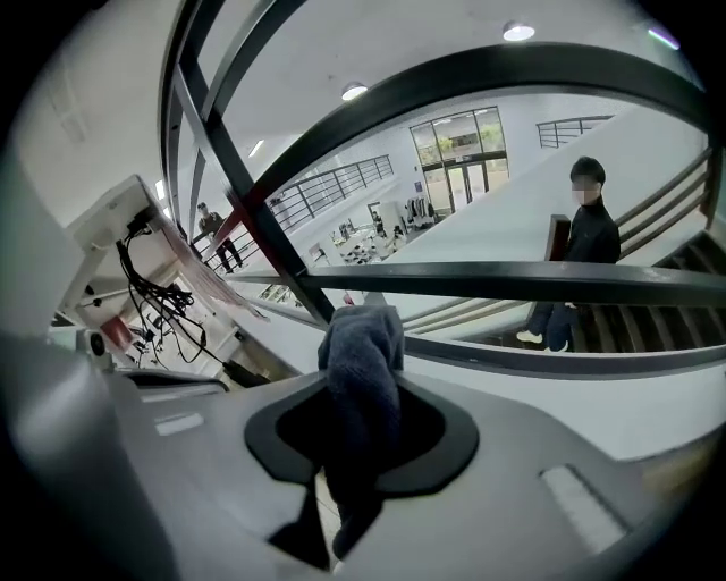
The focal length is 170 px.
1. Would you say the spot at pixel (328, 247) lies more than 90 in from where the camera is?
yes
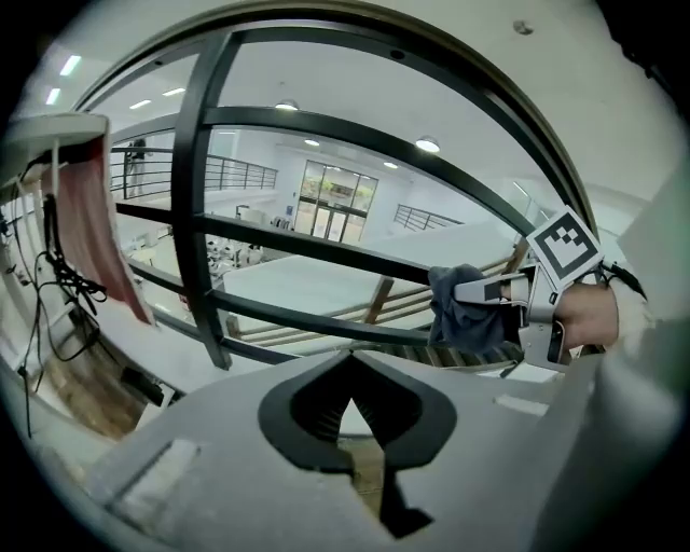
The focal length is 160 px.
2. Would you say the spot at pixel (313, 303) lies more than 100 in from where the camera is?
no
